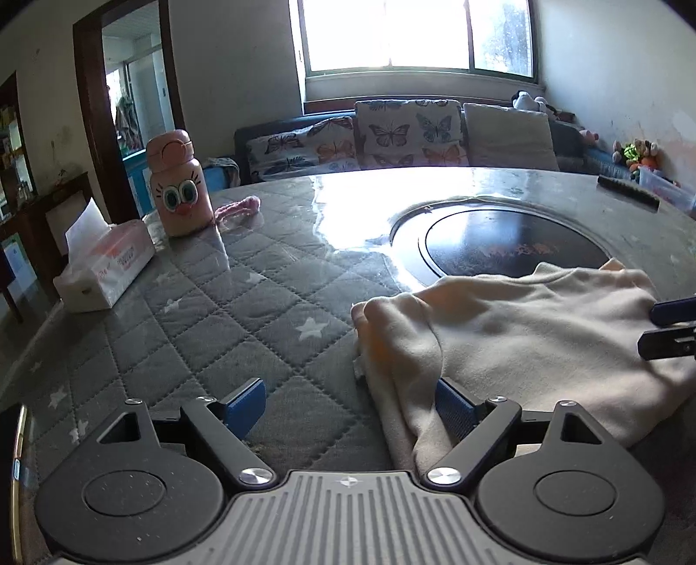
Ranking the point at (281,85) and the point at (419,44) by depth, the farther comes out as the point at (419,44).
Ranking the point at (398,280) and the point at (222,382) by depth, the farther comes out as the point at (398,280).
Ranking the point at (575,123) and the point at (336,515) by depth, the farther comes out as the point at (575,123).
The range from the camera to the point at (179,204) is 383 millimeters.
